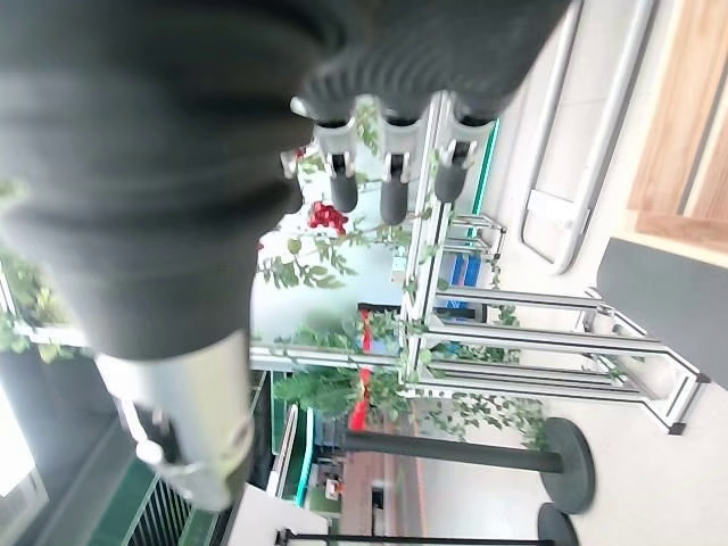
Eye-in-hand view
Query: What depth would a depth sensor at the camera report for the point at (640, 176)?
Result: ~361 mm
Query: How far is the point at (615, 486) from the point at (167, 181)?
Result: ~1409 mm
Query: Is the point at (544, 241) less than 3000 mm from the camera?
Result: yes
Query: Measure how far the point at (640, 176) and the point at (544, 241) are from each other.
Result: ~1609 mm
